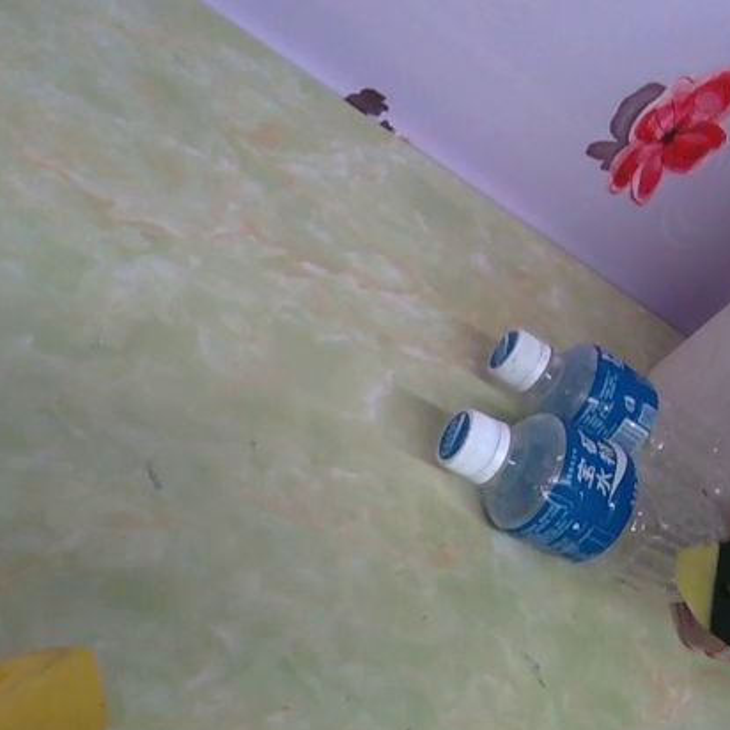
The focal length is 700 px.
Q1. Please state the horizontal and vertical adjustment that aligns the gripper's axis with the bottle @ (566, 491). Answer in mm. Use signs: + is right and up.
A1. [+53, -106]

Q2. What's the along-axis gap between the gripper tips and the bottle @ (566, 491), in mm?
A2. 190

